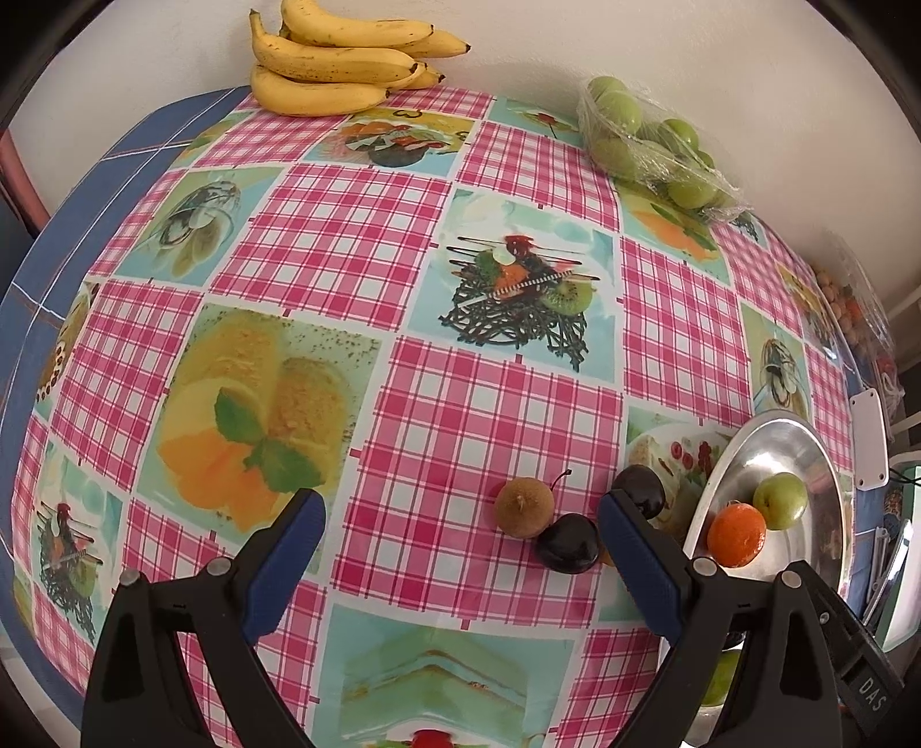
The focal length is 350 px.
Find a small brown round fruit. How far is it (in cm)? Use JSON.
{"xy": [525, 499], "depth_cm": 13.4}
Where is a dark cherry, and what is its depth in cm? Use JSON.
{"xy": [567, 546], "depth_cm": 13.0}
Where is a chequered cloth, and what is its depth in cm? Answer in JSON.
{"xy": [685, 354], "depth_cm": 19.7}
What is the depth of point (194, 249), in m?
0.175
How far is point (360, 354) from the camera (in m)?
0.167
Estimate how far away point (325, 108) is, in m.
0.226
